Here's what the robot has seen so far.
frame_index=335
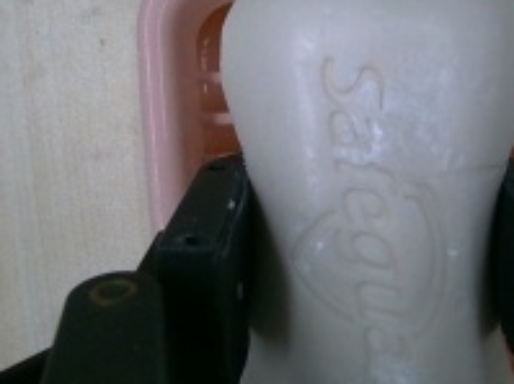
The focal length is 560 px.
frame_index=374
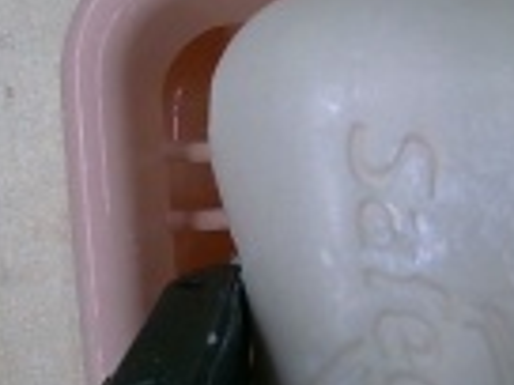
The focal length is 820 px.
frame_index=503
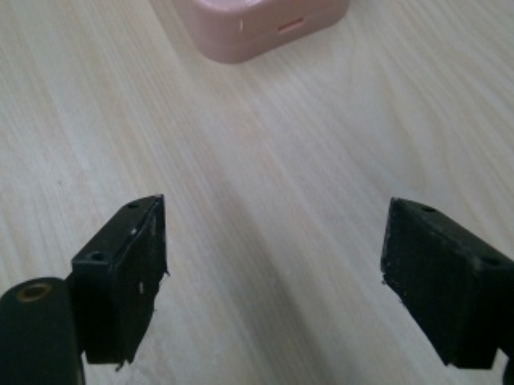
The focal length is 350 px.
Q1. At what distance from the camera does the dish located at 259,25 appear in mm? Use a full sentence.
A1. Along the camera's viewing axis, the dish located at 259,25 is 157 millimeters out.

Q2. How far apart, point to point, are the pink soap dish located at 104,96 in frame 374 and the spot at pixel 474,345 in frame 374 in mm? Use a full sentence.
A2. The direct distance between the pink soap dish located at 104,96 in frame 374 and the spot at pixel 474,345 in frame 374 works out to 57 millimeters.

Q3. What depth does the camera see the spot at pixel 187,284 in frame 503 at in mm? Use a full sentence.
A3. The distance between the lens and the spot at pixel 187,284 in frame 503 is 148 millimeters.

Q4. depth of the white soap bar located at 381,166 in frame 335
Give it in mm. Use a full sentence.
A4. The white soap bar located at 381,166 in frame 335 is at a depth of 72 millimeters.

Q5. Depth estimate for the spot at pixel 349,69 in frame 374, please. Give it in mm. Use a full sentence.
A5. The z-distance from the camera to the spot at pixel 349,69 in frame 374 is 76 millimeters.

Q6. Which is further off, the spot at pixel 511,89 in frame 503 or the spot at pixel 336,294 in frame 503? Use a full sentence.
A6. Of the spot at pixel 511,89 in frame 503 and the spot at pixel 336,294 in frame 503, the one sitting further away is the spot at pixel 511,89 in frame 503.

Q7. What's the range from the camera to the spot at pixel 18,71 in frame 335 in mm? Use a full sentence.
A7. The z-distance from the camera to the spot at pixel 18,71 in frame 335 is 155 millimeters.

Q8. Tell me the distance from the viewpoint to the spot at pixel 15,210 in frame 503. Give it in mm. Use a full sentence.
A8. Seen from the camera, the spot at pixel 15,210 in frame 503 lies at a depth of 153 millimeters.

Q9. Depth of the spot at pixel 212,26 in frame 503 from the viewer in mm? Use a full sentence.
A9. From the lens, the spot at pixel 212,26 in frame 503 is about 153 millimeters away.

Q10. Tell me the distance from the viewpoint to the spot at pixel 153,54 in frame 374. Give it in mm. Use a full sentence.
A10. The camera sees the spot at pixel 153,54 in frame 374 at a depth of 107 millimeters.

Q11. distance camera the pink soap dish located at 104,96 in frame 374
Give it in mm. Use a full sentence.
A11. The distance from the camera to the pink soap dish located at 104,96 in frame 374 comes out to 105 millimeters.

